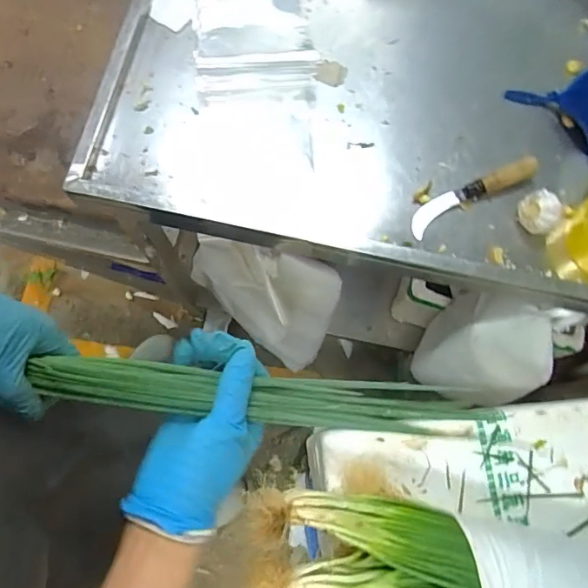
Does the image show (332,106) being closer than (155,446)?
No

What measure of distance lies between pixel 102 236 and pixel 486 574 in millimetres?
824

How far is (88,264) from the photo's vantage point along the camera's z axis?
110.0 centimetres

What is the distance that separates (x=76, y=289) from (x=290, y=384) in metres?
1.18

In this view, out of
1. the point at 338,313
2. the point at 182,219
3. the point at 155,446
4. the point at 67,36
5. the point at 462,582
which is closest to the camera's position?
the point at 155,446

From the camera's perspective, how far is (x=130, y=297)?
1.40 m

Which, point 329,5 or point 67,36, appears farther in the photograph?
point 67,36

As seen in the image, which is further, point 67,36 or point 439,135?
point 67,36

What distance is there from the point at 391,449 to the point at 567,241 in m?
0.36

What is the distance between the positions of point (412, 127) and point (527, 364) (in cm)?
40.7

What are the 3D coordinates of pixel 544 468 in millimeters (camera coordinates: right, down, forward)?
(349, 243, 685)

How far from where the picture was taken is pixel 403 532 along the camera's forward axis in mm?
523

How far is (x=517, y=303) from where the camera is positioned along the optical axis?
695mm

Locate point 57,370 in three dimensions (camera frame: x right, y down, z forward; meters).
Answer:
(-0.188, 0.061, 0.391)

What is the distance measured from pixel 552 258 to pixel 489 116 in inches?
8.29

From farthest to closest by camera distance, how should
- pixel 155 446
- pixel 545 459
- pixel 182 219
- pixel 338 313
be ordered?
pixel 338 313
pixel 545 459
pixel 182 219
pixel 155 446

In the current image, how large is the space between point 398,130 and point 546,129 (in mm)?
205

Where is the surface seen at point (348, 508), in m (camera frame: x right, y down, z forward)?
(0.059, 0.232, 0.532)

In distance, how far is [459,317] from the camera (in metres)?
0.95

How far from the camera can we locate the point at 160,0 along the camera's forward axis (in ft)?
2.33

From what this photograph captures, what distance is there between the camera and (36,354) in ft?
1.33

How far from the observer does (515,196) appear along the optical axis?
0.64m

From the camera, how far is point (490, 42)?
2.294 feet
